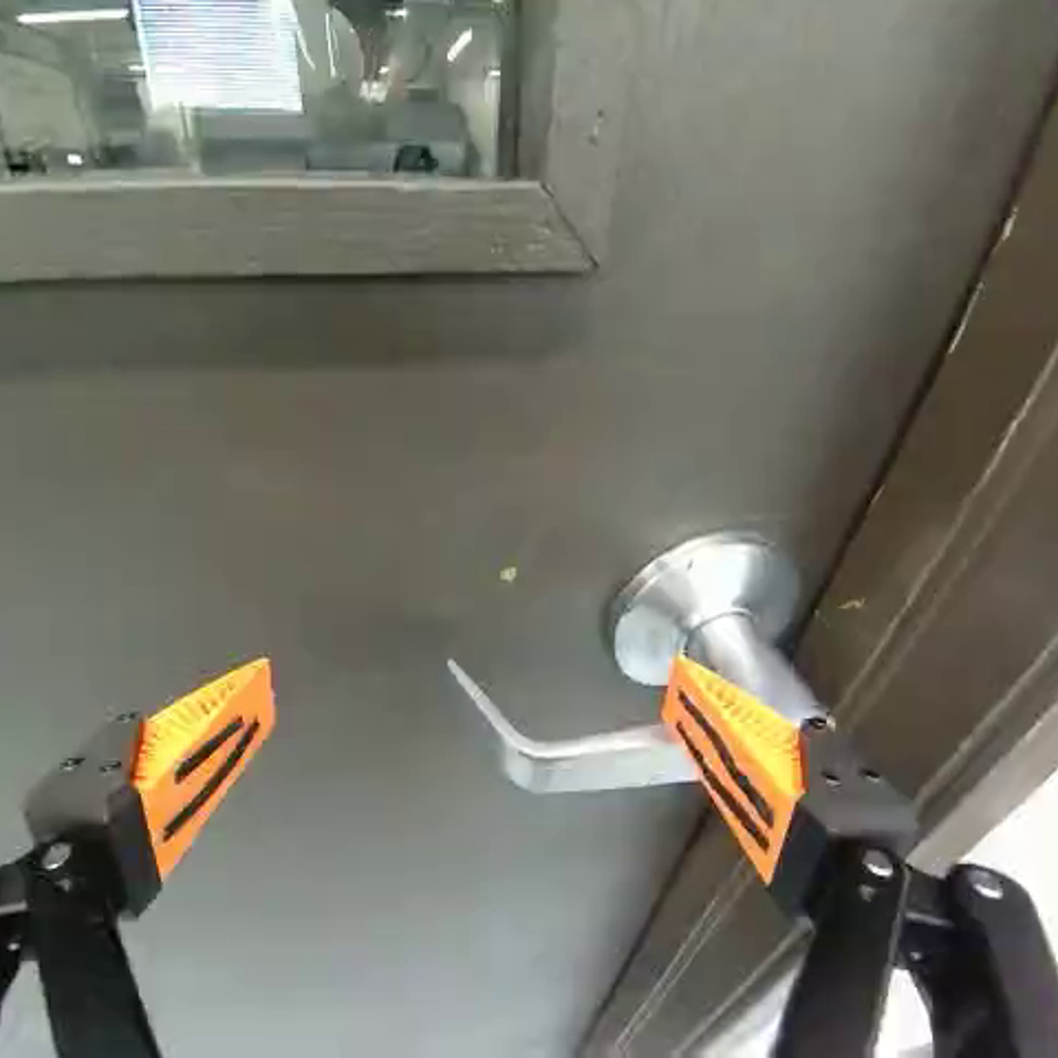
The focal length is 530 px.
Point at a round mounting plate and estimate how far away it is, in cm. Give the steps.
Position in the image: (715, 574)
Endpoints: (612, 638), (792, 566)
Size in pixels = √((792 - 612)² + (638 - 566)²) = 194 px
Actual size ≈ 8.2 cm
Depth = focal length × actual size / size in pixels = 530 × 8.2 / 194 = 22.4 cm
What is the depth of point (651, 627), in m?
0.229
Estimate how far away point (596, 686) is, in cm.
25.9
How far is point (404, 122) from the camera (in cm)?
13.7
